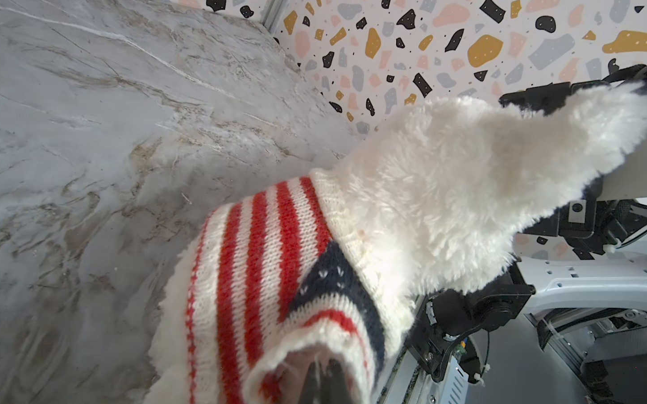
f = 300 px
Input: Give the range difference of the spot at (589,26) relative to the spot at (644,126).
Output: 464 millimeters
Input: How far does the camera sit from the bear at (457,187)?
Output: 128 millimeters
Input: How much distance separates the camera from the spot at (448,371)?
Output: 453 millimeters
Input: does the spot at (417,212) sit closer to the lens than the spot at (49,345) does
Output: Yes
Input: Who's closer to the camera, the spot at (122,34) or the spot at (111,147)?
Output: The spot at (111,147)
